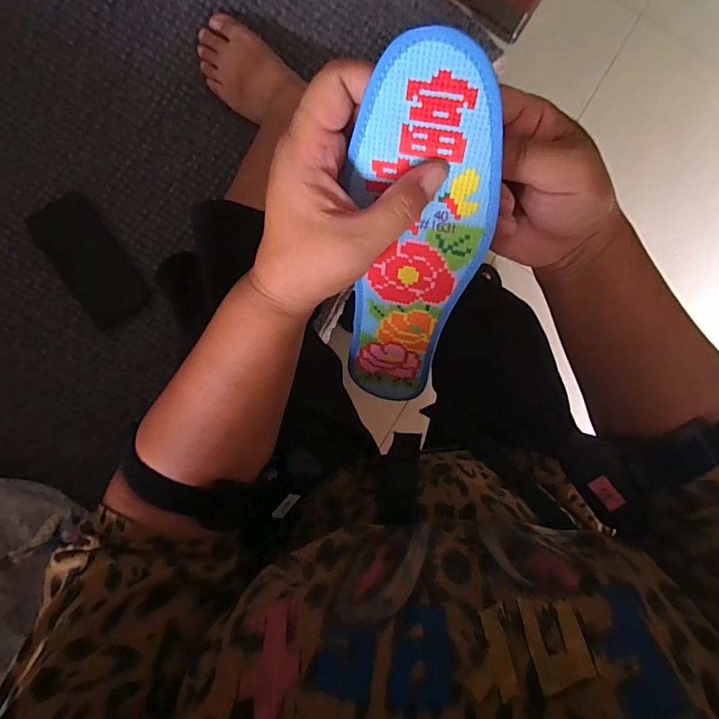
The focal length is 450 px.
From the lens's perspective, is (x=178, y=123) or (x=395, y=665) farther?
(x=178, y=123)

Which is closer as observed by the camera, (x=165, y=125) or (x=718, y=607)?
(x=718, y=607)

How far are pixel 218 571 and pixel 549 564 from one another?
197 mm

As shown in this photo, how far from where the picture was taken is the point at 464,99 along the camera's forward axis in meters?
0.194

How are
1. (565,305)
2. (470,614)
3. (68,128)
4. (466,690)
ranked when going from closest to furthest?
(466,690) → (470,614) → (565,305) → (68,128)

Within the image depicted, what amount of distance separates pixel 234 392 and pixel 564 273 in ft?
0.721

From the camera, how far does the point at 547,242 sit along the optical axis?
0.899 feet

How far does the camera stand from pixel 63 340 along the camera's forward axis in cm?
56.1

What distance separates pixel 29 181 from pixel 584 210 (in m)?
0.630

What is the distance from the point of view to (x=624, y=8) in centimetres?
100.2

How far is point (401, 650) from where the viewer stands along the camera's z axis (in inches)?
8.18

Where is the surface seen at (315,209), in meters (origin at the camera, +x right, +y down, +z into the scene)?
(-0.021, -0.071, 0.211)

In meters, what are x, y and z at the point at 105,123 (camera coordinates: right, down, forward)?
(-0.322, -0.299, 0.567)

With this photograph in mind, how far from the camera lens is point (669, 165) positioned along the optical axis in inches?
47.22

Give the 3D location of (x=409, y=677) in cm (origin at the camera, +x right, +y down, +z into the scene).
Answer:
(2.2, 14.3, 20.0)

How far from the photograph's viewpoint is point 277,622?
205 mm

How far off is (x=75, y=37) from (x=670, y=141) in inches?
52.53

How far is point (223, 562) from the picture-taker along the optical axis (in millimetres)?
290

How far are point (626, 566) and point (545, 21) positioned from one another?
46.86 inches

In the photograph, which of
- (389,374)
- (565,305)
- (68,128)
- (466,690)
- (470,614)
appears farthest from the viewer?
(68,128)

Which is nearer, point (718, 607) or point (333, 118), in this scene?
point (333, 118)

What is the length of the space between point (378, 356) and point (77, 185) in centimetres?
48.7

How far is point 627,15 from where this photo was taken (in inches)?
39.70
